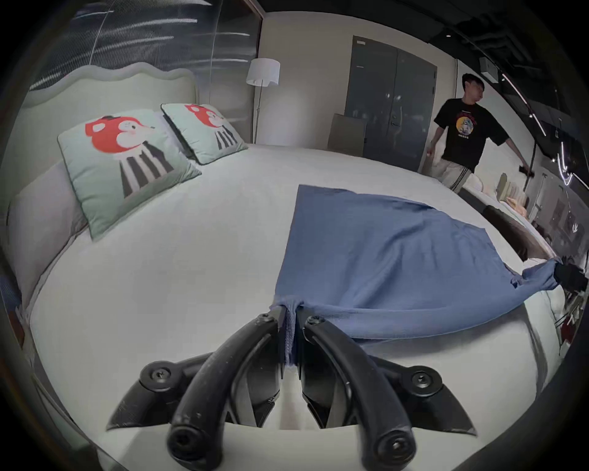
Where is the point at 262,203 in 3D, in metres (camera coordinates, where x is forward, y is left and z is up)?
(0.383, 0.073, 0.071)

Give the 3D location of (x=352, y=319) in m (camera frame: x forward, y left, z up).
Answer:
(0.156, -0.057, -0.084)

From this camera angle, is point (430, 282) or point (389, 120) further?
point (389, 120)

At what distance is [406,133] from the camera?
2088 millimetres

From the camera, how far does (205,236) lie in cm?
27.6

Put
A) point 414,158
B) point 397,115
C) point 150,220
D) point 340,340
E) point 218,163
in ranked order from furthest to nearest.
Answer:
point 414,158 > point 397,115 > point 218,163 > point 150,220 > point 340,340

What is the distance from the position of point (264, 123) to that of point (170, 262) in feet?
8.672

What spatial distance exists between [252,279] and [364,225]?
0.743ft

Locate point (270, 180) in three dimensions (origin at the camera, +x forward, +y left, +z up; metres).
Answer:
(0.509, 0.074, 0.166)

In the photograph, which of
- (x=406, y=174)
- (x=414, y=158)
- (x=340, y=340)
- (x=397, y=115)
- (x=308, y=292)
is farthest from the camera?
(x=414, y=158)

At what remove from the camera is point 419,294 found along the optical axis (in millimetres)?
193

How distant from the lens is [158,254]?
227 mm

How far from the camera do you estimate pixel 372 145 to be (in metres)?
2.318

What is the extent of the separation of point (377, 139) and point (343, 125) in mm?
1081

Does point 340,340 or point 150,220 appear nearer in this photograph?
point 340,340

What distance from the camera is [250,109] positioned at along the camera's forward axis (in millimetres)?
2055

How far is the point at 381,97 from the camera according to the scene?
6.050 ft

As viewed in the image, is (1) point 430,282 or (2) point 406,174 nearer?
(1) point 430,282

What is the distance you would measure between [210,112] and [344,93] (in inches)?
85.83

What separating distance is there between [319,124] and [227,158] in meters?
2.047

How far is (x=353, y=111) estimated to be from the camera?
2.047 m

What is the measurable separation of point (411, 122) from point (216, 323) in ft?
10.616

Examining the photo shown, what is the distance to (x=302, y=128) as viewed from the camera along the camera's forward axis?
2250mm
